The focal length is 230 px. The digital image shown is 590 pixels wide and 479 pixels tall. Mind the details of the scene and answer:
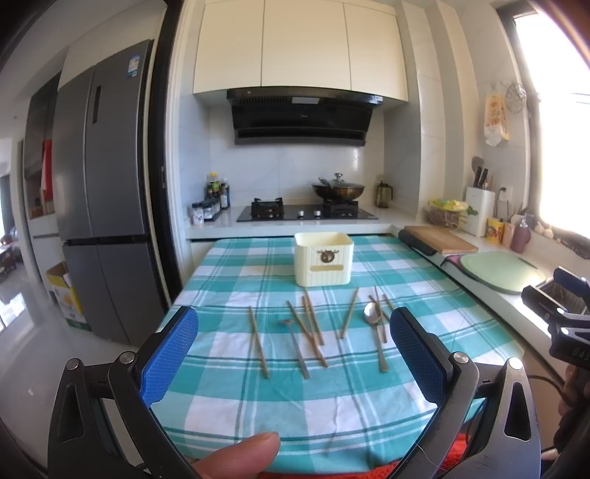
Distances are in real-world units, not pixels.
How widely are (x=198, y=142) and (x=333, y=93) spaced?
0.826 metres

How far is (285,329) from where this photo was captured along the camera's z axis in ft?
1.551

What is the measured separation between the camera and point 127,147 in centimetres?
80.2

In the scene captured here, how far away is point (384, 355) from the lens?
382 millimetres

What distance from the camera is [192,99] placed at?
974mm

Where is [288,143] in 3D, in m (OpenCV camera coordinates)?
(-0.029, -0.695, 1.471)

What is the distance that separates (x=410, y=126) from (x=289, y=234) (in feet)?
3.261

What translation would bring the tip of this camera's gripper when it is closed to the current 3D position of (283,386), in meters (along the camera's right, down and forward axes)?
(-0.015, 0.203, 0.196)

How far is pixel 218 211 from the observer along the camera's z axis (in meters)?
1.332

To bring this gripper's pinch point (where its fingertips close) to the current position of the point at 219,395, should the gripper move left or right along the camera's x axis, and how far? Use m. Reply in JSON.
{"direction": "left", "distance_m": 0.120}

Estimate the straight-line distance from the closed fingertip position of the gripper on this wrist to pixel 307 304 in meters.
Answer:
0.450

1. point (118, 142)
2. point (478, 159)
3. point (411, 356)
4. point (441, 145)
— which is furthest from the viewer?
point (441, 145)

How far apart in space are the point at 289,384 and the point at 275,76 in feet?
4.320

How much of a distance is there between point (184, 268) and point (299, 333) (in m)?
0.791

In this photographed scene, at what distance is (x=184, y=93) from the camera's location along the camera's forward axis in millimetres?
851

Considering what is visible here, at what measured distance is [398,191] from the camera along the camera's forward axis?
1386 mm

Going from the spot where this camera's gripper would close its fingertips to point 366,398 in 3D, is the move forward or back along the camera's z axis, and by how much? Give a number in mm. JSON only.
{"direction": "forward", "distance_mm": 159}

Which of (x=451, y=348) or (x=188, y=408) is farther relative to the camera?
(x=451, y=348)

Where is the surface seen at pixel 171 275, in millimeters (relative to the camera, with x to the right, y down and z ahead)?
(-607, 158, 1020)

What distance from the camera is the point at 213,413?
26.1cm

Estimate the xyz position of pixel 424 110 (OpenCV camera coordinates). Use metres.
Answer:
(0.757, -0.765, 0.982)

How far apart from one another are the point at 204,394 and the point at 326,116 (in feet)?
4.835

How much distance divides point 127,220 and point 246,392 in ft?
3.372

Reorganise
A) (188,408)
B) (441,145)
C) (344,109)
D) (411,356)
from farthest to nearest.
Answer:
(344,109) > (441,145) > (188,408) > (411,356)

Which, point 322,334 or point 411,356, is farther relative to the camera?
point 322,334

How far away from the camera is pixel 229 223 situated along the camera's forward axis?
110.9 centimetres

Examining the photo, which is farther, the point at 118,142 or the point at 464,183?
the point at 464,183
